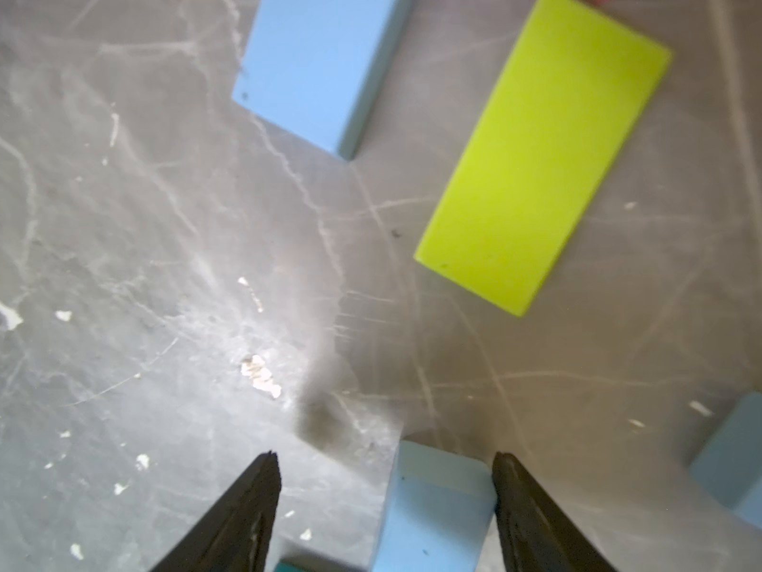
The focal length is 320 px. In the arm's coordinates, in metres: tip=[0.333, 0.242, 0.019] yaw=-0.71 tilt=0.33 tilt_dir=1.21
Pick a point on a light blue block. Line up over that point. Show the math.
Light blue block: pixel (440, 503)
Where the gripper would land: (383, 447)
Gap right in the image: about 0.017 m
Gap up in the image: about -0.004 m
Image right, in the arm's axes = (cos(yaw), sin(yaw)) = (cos(-0.71), sin(-0.71)) = (0.758, -0.652)
Image up, in the arm's axes = (-sin(yaw), cos(yaw)) = (0.652, 0.758)
Move = gap right * image right + gap up * image up = 0.017 * (0.758, -0.652) + (-0.004) * (0.652, 0.758) = (0.010, -0.014) m
New position = tip + move = (0.333, 0.242) + (0.010, -0.014) = (0.343, 0.228) m
Length of the move = sqrt(0.010^2 + (-0.014)^2) = 0.017 m
Lined up before moving (within 0.02 m)? 0.017 < 0.02, so yes
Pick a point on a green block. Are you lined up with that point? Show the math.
Green block: pixel (583, 72)
Where the gripper would land: (383, 447)
Gap right in the image: about 0.046 m
Gap up in the image: about 0.097 m
Image right, in the arm's axes = (cos(yaw), sin(yaw)) = (cos(-0.71), sin(-0.71)) = (0.758, -0.652)
Image up, in the arm's axes = (-sin(yaw), cos(yaw)) = (0.652, 0.758)
Move = gap right * image right + gap up * image up = 0.046 * (0.758, -0.652) + 0.097 * (0.652, 0.758) = (0.098, 0.044) m
New position = tip + move = (0.333, 0.242) + (0.098, 0.044) = (0.431, 0.286) m
Length of the move = sqrt(0.098^2 + 0.044^2) = 0.107 m
Lined up (within 0.02 m)? 0.107 >= 0.02, so no
